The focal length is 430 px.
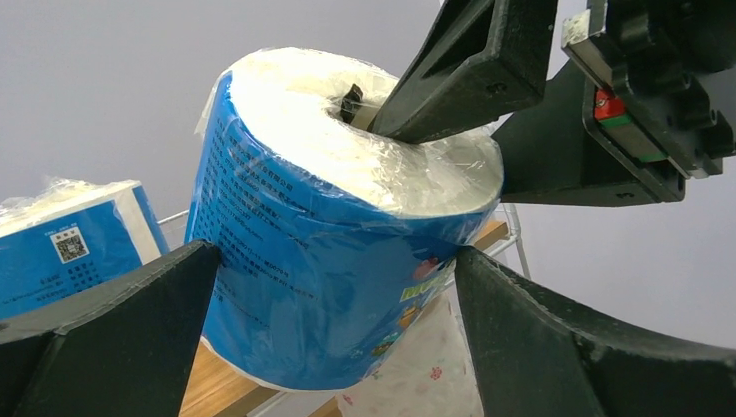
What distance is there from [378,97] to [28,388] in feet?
0.460

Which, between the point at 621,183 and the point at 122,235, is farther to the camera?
the point at 122,235

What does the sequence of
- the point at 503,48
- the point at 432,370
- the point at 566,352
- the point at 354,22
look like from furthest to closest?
the point at 354,22
the point at 432,370
the point at 503,48
the point at 566,352

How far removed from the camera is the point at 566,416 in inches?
2.96

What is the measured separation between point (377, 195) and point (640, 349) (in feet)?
0.232

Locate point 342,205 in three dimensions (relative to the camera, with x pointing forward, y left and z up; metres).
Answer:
(0.116, 0.007, 0.001)

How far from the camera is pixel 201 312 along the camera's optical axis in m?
0.135

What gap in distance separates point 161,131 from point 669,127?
445 millimetres

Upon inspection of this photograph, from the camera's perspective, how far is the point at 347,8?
0.562m

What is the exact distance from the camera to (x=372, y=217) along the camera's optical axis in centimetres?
11.7

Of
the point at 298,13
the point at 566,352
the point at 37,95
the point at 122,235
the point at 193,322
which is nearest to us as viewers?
the point at 566,352

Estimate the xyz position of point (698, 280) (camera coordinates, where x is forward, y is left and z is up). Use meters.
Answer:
(0.531, -0.394, -0.086)

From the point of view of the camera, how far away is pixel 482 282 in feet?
0.396

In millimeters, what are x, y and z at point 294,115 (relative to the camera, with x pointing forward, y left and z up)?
(133, 23, 29)

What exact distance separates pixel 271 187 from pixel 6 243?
6.97 inches

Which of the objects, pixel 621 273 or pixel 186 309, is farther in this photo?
pixel 621 273

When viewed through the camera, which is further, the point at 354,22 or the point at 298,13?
the point at 354,22

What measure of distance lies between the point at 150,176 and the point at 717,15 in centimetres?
45.3

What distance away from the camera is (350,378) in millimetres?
165

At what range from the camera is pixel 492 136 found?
7.47 inches

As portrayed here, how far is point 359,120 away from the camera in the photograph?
164mm

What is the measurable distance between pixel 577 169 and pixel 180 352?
0.142m

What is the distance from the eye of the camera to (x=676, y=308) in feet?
1.853
